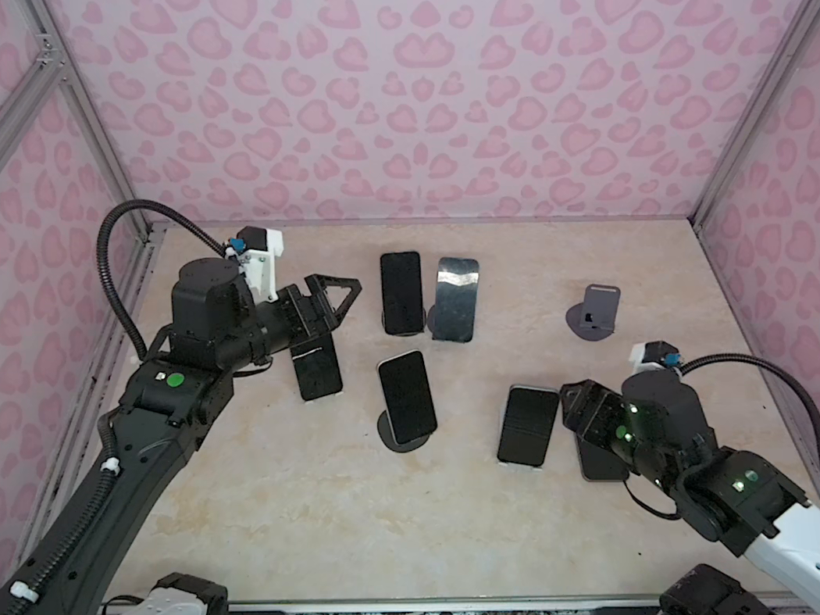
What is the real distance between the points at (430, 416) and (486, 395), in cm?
14.4
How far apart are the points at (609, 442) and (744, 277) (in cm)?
65.4
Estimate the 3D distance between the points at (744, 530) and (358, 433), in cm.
55.7
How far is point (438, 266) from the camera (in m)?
1.015
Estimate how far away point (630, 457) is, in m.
0.649
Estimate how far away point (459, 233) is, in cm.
121.5
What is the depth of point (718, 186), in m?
1.183
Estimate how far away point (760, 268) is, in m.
1.098
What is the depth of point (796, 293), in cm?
100.5
